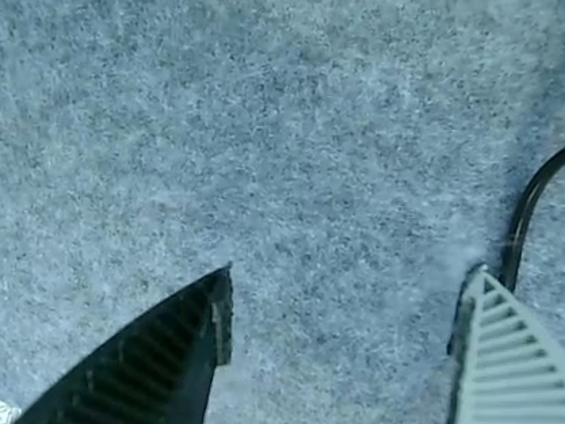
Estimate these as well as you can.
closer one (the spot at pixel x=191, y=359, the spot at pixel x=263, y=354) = spot at pixel x=191, y=359
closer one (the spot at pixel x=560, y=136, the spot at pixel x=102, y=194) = spot at pixel x=560, y=136
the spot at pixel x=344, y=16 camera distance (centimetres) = 19
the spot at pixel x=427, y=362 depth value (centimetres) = 20
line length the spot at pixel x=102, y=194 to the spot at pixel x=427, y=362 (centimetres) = 13
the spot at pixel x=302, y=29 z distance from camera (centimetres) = 19
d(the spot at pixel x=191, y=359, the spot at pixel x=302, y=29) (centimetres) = 12
